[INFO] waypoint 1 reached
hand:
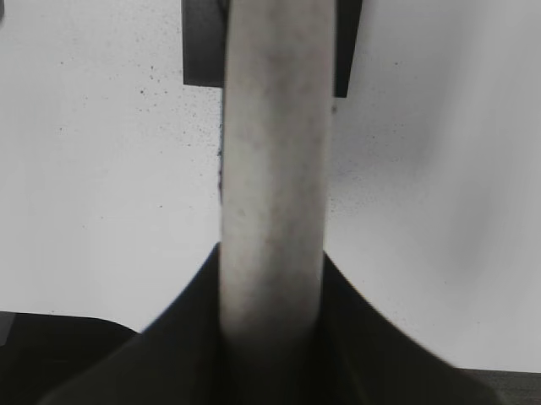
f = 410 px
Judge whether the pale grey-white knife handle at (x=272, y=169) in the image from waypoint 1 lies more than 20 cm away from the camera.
No.
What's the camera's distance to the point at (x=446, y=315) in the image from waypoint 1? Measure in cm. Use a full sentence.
In camera coordinates, the point at (x=446, y=315) in the image from waypoint 1 has a depth of 27.5 cm.
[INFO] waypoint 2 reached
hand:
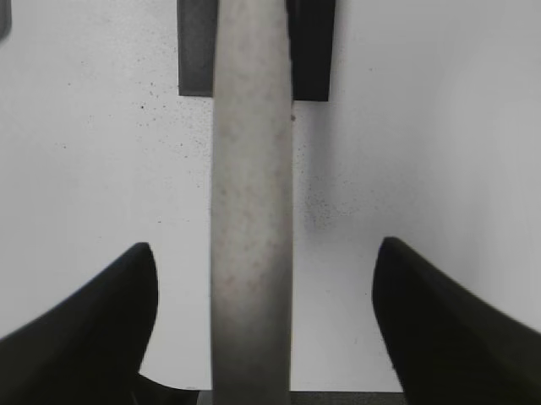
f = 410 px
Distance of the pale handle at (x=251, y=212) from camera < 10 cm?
Yes.
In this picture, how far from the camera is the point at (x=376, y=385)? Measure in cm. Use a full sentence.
The scene depth at the point at (x=376, y=385) is 27.3 cm.
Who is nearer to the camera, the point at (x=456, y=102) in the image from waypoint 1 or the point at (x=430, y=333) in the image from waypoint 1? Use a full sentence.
Comparing how far the point at (x=456, y=102) in the image from waypoint 1 and the point at (x=430, y=333) in the image from waypoint 1 are from the camera, the nearer is the point at (x=456, y=102) in the image from waypoint 1.
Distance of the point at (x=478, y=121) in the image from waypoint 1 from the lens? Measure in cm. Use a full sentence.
From where the picture was taken, the point at (x=478, y=121) in the image from waypoint 1 is about 21.0 cm away.
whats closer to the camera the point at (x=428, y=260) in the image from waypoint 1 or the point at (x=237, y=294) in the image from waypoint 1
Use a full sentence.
Depth-wise, of the point at (x=428, y=260) in the image from waypoint 1 and the point at (x=237, y=294) in the image from waypoint 1, the nearer is the point at (x=237, y=294) in the image from waypoint 1.
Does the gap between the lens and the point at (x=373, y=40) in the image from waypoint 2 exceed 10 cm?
Yes.
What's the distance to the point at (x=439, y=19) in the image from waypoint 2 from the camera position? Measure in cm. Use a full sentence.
Seen from the camera, the point at (x=439, y=19) in the image from waypoint 2 lies at a depth of 21.5 cm.
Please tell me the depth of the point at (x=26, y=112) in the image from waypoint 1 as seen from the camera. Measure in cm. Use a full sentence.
The point at (x=26, y=112) in the image from waypoint 1 lies at roughly 20.7 cm from the camera.
